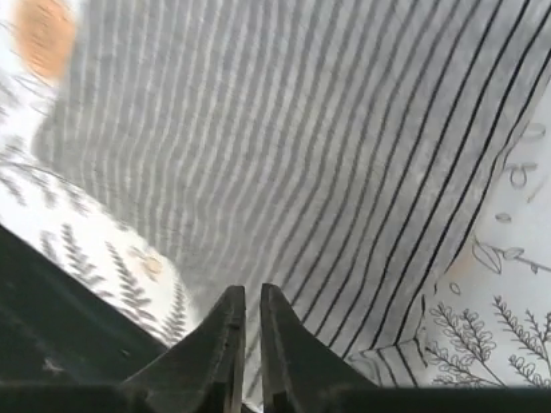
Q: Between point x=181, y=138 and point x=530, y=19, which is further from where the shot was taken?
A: point x=181, y=138
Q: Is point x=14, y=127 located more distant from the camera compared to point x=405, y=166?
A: yes
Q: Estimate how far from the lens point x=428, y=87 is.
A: 168 millimetres
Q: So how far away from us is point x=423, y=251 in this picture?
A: 183 millimetres
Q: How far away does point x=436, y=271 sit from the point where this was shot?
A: 183 millimetres
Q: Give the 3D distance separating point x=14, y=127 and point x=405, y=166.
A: 199 millimetres
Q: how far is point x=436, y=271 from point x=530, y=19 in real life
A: 83 millimetres
